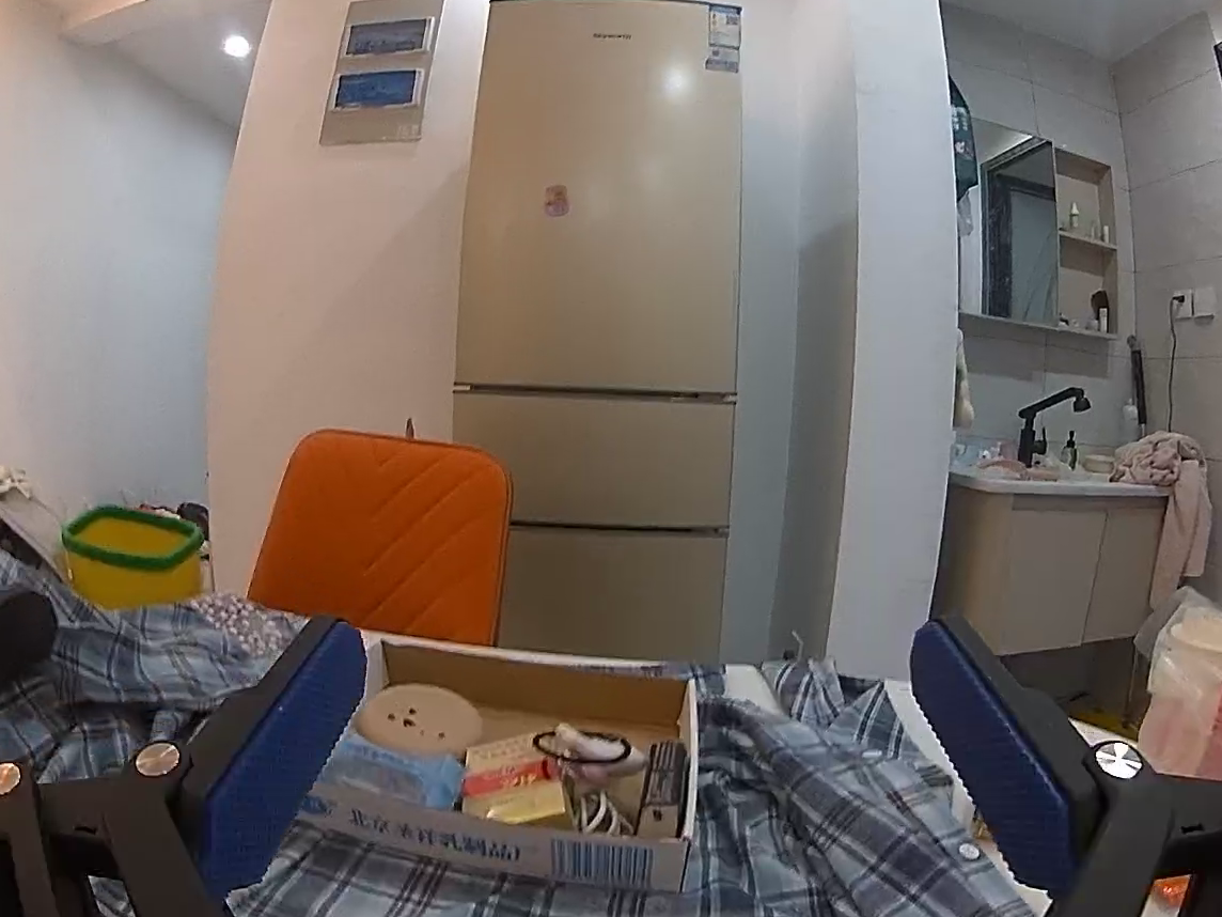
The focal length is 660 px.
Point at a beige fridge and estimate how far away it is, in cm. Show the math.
Position in the image: (601, 219)
Opposite edges: (458, 318), (734, 332)
Apparent size = sqrt((734 - 458)^2 + (332 - 318)^2) = 276 px
Real size ≈ 50.9 cm
Depth = focal length * real size / apparent size = 660 * 50.9 / 276 = 121.7 cm
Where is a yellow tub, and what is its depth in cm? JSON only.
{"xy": [127, 557], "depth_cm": 42.6}
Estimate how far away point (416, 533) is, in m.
0.653
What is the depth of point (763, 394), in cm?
171.4
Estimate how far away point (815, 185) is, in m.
1.550
